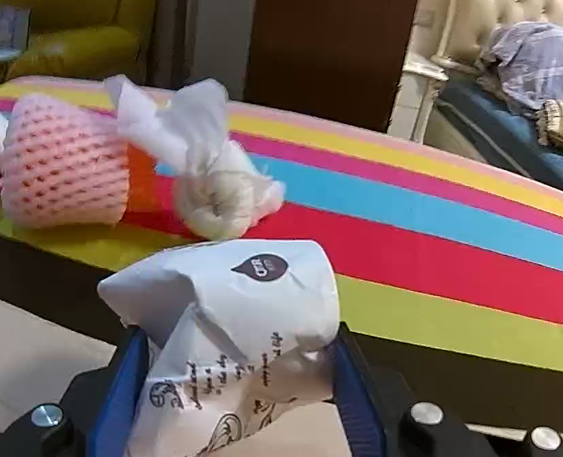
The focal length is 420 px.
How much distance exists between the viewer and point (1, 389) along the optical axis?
0.453 ft

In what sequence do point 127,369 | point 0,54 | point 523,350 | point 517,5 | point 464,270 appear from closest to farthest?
1. point 127,369
2. point 523,350
3. point 464,270
4. point 0,54
5. point 517,5

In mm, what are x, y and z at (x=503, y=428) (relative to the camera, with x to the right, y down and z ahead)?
(108, 94, 164)

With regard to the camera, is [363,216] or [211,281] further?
[363,216]

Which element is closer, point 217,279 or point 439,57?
point 217,279

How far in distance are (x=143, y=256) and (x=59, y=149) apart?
7.5cm

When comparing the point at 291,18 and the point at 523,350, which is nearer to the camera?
the point at 523,350

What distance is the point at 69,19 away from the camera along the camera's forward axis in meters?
1.22

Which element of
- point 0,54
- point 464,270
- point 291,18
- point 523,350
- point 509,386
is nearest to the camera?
point 509,386

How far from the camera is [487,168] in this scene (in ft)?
1.37

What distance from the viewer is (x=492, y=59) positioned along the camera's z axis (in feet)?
4.68

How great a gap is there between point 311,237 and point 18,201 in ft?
0.57

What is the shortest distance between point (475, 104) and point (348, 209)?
1404 millimetres

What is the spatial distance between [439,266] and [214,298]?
0.20 metres

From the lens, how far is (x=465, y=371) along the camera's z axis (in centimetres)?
19.1

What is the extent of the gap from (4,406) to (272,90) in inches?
25.64

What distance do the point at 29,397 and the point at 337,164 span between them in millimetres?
291

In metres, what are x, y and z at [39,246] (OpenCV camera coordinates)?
(-0.138, 0.010, 0.213)

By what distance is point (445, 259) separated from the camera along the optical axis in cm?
26.6

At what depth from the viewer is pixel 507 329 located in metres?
0.22

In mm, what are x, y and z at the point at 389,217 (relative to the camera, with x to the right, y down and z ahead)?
(78, -8, 296)

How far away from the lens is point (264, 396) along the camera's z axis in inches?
4.17

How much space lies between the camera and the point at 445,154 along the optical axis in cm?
42.6
